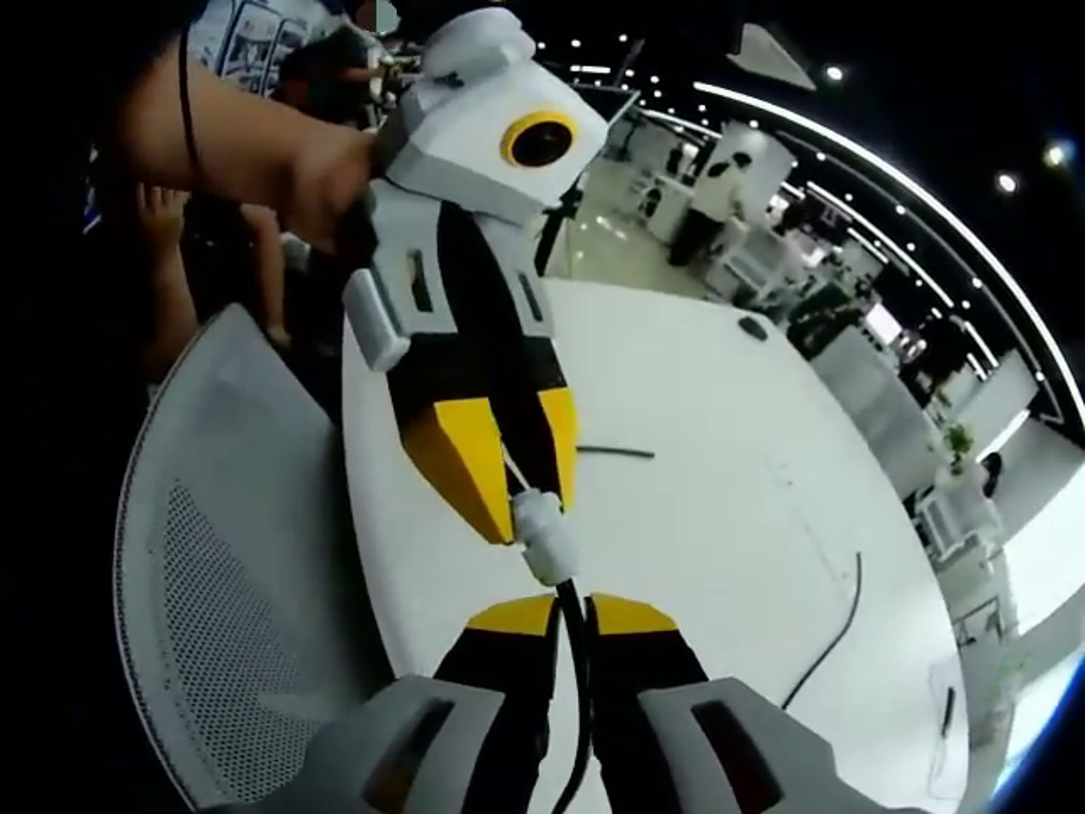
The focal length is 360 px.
**Question:** Looking at the picture, what's the actual width of the gland @ (539, 531) (centimeters)?
**Answer:** 1.7

**Question:** distance camera the gland @ (539, 531)
Report lengths in centimeters.
**Answer:** 11.0

